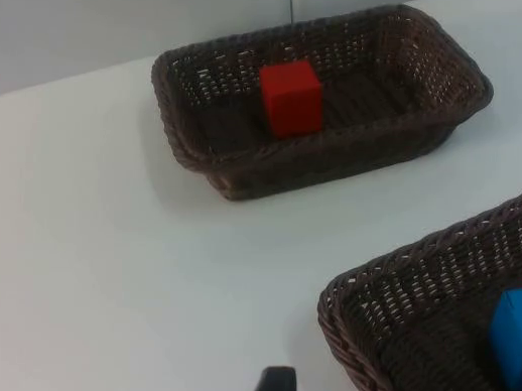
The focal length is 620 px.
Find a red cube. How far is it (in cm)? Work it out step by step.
Pixel: (292, 90)
Edge pixels: (264, 103), (321, 94)
Apparent span = √((321 - 264)² + (103 - 94)²) = 58 px
Real span ≈ 5.3 cm
Depth = focal length · real span / apparent span = 620 · 5.3 / 58 = 56.7 cm
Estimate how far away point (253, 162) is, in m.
0.506
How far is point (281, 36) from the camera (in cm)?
63.5
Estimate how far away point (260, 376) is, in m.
0.446
